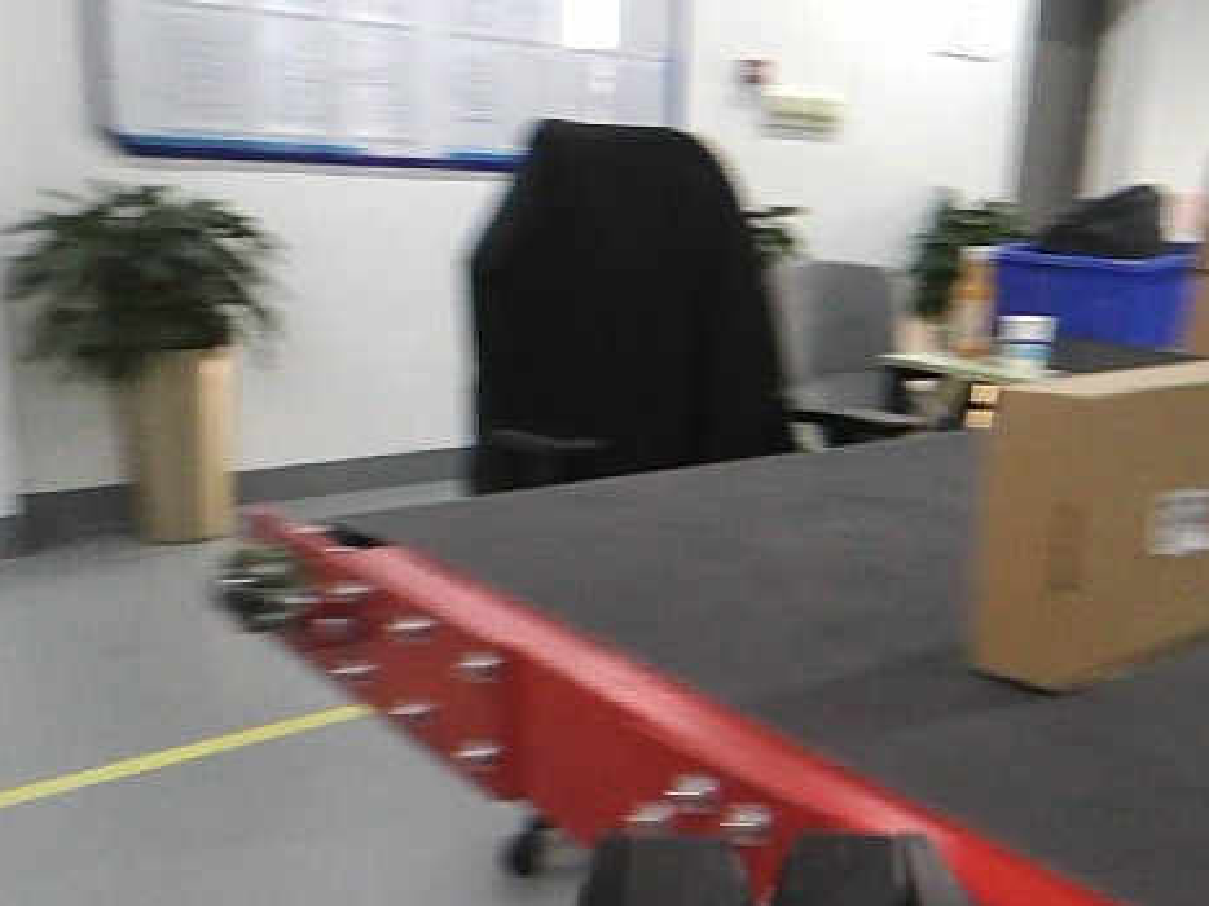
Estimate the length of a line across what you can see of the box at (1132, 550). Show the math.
Actual size ≈ 15.3 cm
Edge pixels: (1123, 669), (1148, 368)
Size in pixels = √((1148 - 1123)² + (669 - 368)²) = 302 px
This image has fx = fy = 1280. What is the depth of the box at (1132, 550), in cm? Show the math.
Distance from the camera = focal length × actual size / size in pixels = 1280 × 15.3 / 302 = 64.8 cm
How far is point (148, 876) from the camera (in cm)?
203.1
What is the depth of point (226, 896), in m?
1.979
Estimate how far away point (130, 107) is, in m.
3.520
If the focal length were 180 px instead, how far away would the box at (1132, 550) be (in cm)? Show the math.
Distance from the camera = focal length × actual size / size in pixels = 180 × 15.3 / 302 = 9.1 cm
